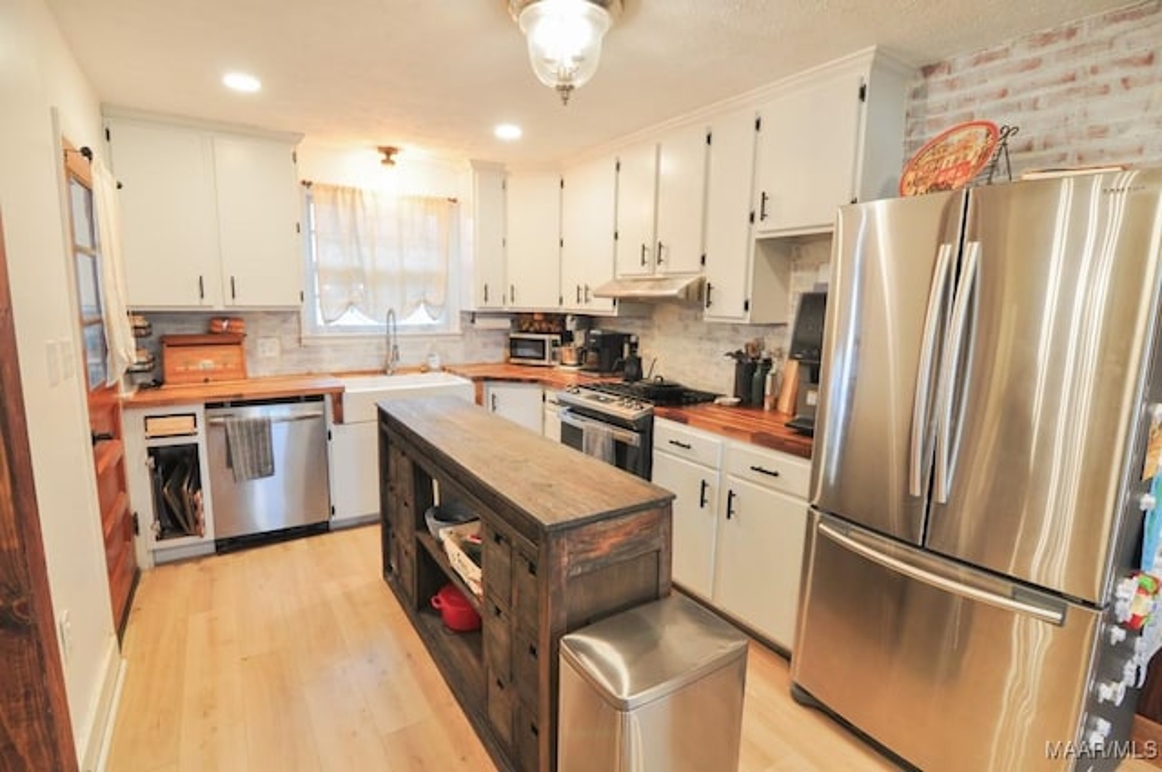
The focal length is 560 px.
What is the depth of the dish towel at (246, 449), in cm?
321.7
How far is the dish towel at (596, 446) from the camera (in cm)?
324.0
